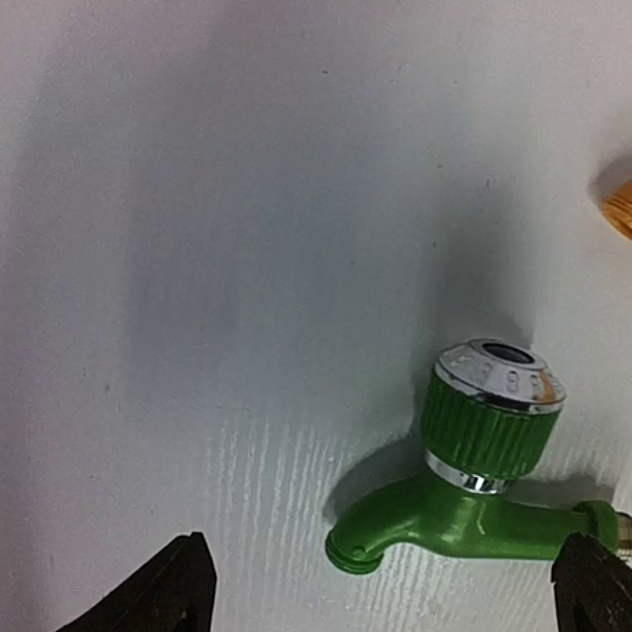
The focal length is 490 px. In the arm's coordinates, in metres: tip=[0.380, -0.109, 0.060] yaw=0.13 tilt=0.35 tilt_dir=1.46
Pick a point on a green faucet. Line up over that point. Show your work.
Green faucet: pixel (496, 397)
Going straight down, the gripper lands at: (375, 451)
Error right in the picture ~ 0.030 m
Error up in the picture ~ 0.028 m
Picture right, in the arm's axes = (cos(yaw), sin(yaw)) = (cos(0.13), sin(0.13)) = (0.992, 0.130)
Picture up, in the arm's axes = (-sin(yaw), cos(yaw)) = (-0.130, 0.992)
Move = error right * picture right + error up * picture up = 0.030 * (0.992, 0.130) + 0.028 * (-0.130, 0.992) = (0.026, 0.032) m
New position = tip + move = (0.380, -0.109) + (0.026, 0.032) = (0.406, -0.077) m
Distance to move = sqrt(0.026**2 + 0.032**2) = 0.041 m
Lined up before moving (within 0.02 m)? 0.041 >= 0.02, so no
